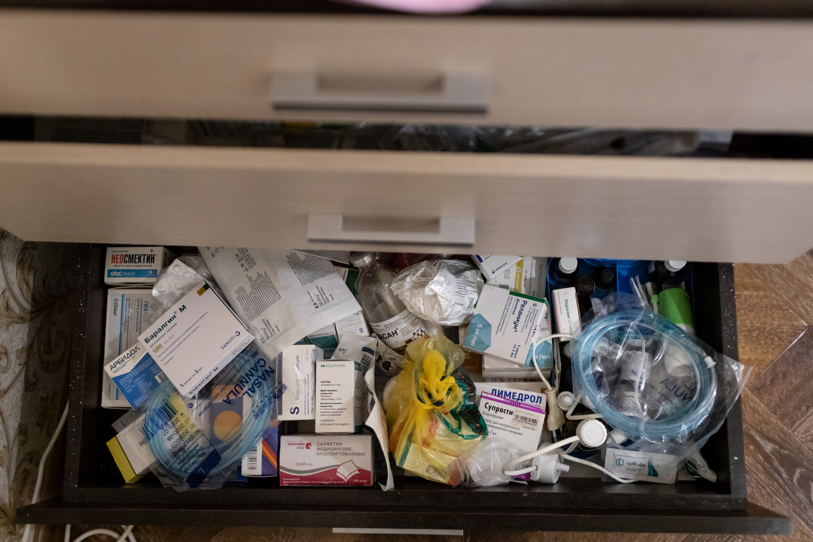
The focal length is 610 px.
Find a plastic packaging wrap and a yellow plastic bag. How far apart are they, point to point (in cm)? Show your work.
Plastic packaging wrap: pixel (652, 378), depth ≈ 68.0 cm
Yellow plastic bag: pixel (432, 411), depth ≈ 64.7 cm
Offset in the image plane ≈ 24.6 cm
Depth offset = 68.0 − 64.7 = 3.3 cm
Distance = √(offset in the image plane² + depth offset²) = √(24.6² + 3.3²) = 24.8 cm
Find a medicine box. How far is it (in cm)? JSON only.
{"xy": [195, 339], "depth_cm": 66.1}
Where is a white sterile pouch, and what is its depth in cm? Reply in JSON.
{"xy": [279, 292], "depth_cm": 69.5}
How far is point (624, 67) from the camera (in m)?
0.38
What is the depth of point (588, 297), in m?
0.72
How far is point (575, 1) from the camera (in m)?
0.38
